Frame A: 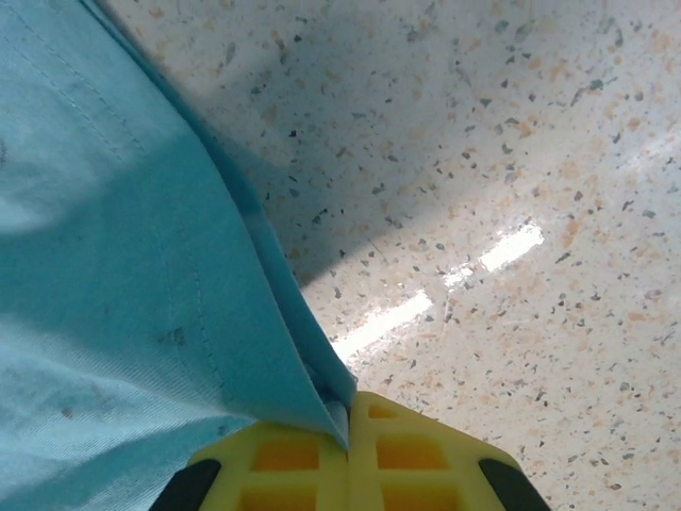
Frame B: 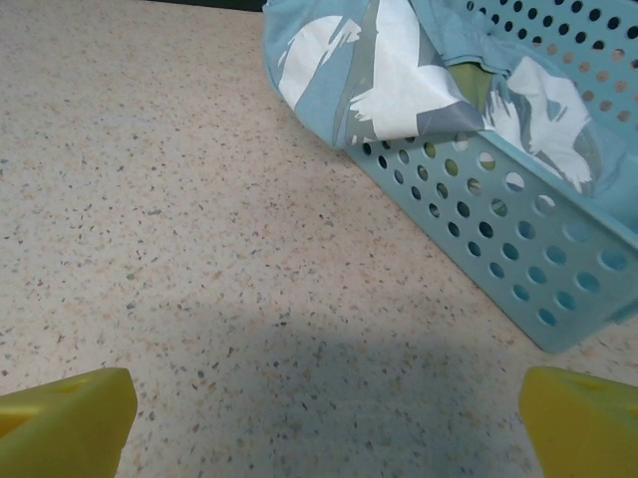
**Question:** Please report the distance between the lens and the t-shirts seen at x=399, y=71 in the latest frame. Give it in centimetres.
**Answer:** 15.5 centimeters.

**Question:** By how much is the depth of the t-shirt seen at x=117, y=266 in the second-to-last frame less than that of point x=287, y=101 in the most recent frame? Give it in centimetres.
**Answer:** 7.7 centimeters.

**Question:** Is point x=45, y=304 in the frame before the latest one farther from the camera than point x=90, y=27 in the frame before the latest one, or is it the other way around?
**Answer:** Point x=45, y=304 in the frame before the latest one.

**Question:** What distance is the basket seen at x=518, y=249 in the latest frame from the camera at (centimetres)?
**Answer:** 17.1 centimeters.

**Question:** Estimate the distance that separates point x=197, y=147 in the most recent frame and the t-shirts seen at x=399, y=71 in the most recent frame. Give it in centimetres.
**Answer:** 15.7 centimeters.

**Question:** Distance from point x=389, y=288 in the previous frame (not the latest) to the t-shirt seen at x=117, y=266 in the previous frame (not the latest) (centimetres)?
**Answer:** 7.9 centimeters.

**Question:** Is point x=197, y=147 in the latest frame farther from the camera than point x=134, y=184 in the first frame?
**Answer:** Yes.

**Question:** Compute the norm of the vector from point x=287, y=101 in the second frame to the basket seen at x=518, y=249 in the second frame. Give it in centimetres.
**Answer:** 12.9 centimeters.

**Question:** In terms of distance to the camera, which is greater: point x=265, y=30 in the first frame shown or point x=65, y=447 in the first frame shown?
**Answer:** Point x=65, y=447 in the first frame shown.

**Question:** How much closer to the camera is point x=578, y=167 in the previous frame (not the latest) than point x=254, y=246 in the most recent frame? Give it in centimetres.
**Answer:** 10.6 centimeters.

